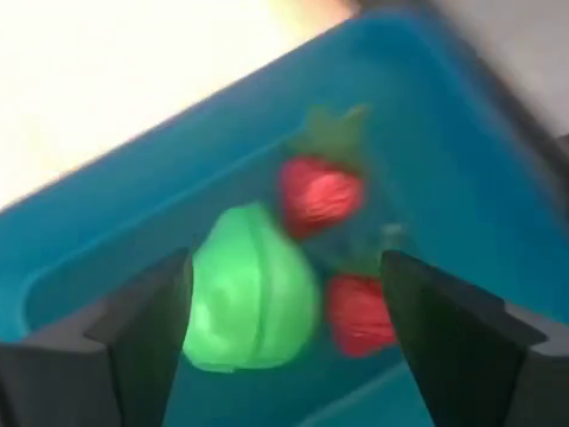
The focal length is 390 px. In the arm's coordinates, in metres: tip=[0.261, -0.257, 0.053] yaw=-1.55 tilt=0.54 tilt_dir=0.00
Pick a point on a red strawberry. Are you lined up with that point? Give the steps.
Red strawberry: at (356, 310)
Going straight down, the gripper lands at: (278, 276)
Offset right in the image: about 0.031 m
Offset up in the image: about -0.012 m
Image right, in the arm's axes = (cos(yaw), sin(yaw)) = (cos(-1.55), sin(-1.55)) = (0.021, -1.000)
Image up, in the arm's axes = (-sin(yaw), cos(yaw)) = (1.000, 0.021)
Move = offset right * image right + offset up * image up = 0.031 * (0.021, -1.000) + (-0.012) * (1.000, 0.021) = (-0.011, -0.031) m
Goal = tip + move = (0.261, -0.257) + (-0.011, -0.031) = (0.250, -0.288) m
Length of the move = sqrt((-0.011)^2 + (-0.031)^2) = 0.033 m
Lined up (within 0.02 m)? 0.033 >= 0.02, so no
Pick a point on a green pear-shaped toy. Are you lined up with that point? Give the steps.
Green pear-shaped toy: at (255, 306)
Going straight down, the gripper lands at: (278, 276)
Offset right in the image: about -0.007 m
Offset up in the image: about -0.010 m
Image right, in the arm's axes = (cos(yaw), sin(yaw)) = (cos(-1.55), sin(-1.55)) = (0.021, -1.000)
Image up, in the arm's axes = (-sin(yaw), cos(yaw)) = (1.000, 0.021)
Move = offset right * image right + offset up * image up = -0.007 * (0.021, -1.000) + (-0.010) * (1.000, 0.021) = (-0.010, 0.007) m
Goal = tip + move = (0.261, -0.257) + (-0.010, 0.007) = (0.251, -0.250) m
Length of the move = sqrt((-0.010)^2 + 0.007^2) = 0.012 m
Lined up (within 0.02 m)? 0.012 < 0.02, so yes
